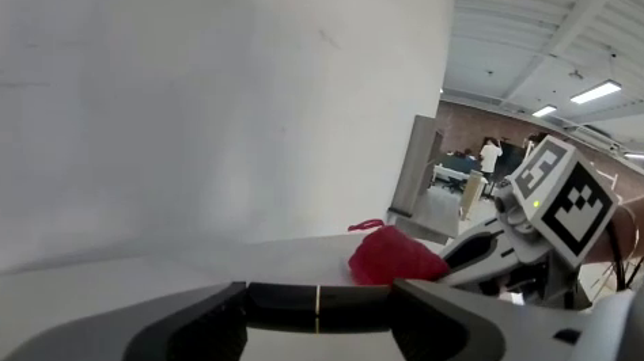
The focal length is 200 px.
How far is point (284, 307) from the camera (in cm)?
9.9
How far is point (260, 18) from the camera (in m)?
0.231
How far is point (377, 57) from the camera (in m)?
0.515
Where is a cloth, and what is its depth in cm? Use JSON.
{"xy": [393, 254], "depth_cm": 21.8}
